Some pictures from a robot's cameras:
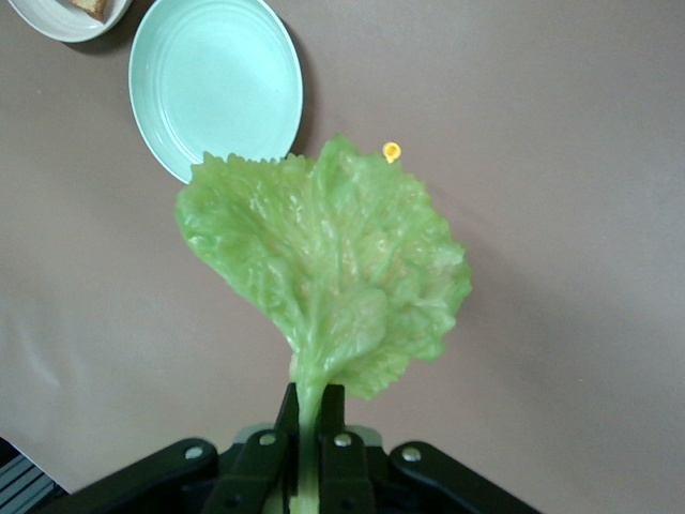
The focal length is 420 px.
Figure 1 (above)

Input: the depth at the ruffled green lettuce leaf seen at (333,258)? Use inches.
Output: 5.8
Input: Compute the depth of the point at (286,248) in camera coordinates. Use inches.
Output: 5.8
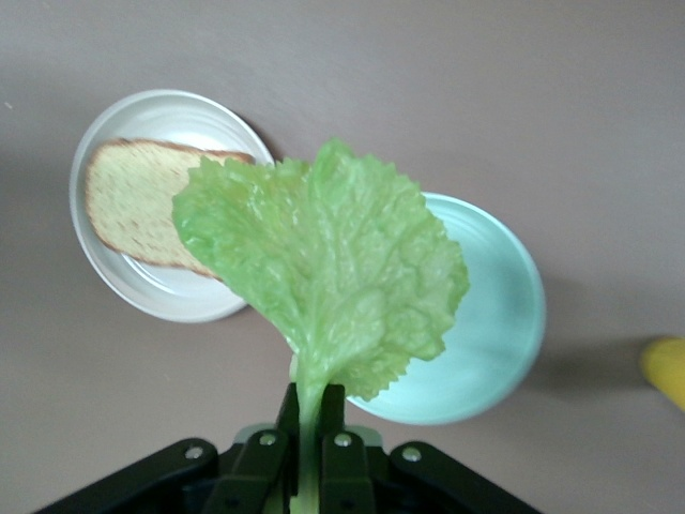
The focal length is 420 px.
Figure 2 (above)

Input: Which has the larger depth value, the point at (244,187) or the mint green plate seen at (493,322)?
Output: mint green plate seen at (493,322)
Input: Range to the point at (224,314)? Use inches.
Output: 14.6
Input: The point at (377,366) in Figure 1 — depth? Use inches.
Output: 6.2
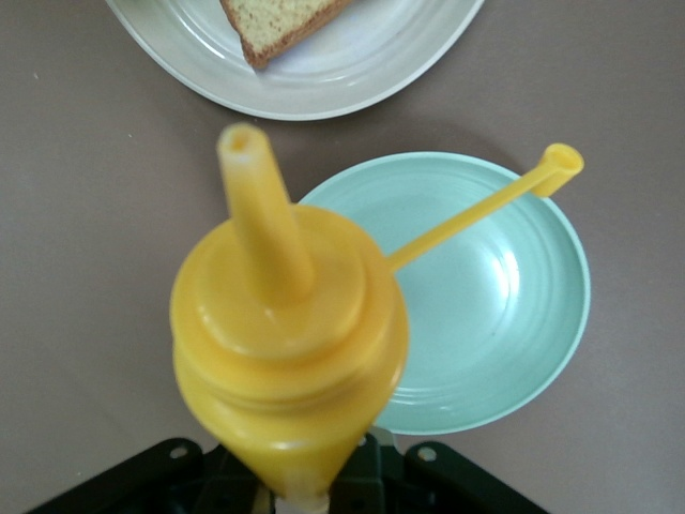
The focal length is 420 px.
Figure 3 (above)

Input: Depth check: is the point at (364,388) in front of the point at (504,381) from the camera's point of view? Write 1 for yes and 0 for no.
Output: 1
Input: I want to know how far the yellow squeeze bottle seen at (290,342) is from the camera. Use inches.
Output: 3.0
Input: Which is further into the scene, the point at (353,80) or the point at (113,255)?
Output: point at (113,255)
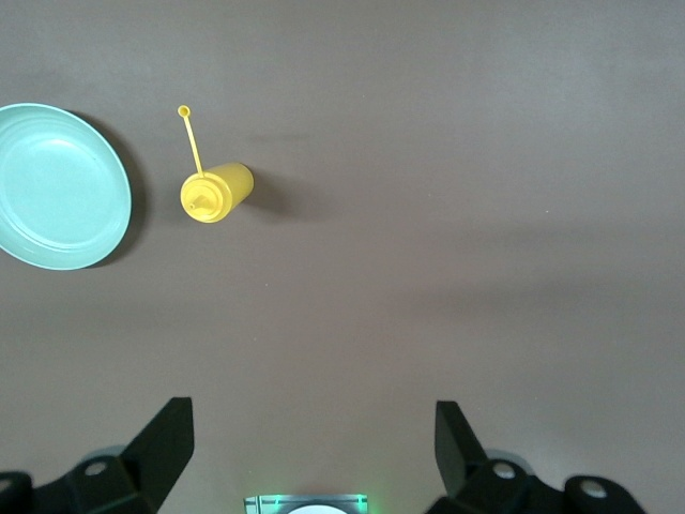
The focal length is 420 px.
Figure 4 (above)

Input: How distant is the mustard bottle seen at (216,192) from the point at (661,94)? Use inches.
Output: 20.8
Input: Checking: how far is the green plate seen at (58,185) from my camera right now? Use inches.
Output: 20.1
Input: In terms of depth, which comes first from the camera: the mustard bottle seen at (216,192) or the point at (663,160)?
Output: mustard bottle seen at (216,192)
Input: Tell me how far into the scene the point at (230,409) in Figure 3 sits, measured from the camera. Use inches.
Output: 3.3
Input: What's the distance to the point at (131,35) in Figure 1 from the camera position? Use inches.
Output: 17.6
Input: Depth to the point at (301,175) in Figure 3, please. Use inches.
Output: 9.8
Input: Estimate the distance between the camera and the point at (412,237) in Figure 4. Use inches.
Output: 21.2
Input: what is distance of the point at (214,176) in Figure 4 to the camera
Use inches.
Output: 15.2
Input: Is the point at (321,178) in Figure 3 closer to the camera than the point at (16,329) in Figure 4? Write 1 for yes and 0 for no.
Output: 1
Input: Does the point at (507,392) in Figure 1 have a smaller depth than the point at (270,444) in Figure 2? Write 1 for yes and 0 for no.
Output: 0
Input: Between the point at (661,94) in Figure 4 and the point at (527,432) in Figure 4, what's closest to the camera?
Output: point at (661,94) in Figure 4
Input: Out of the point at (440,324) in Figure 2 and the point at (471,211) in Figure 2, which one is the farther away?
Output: point at (471,211) in Figure 2
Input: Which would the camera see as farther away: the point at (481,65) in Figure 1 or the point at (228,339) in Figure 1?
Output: point at (228,339) in Figure 1
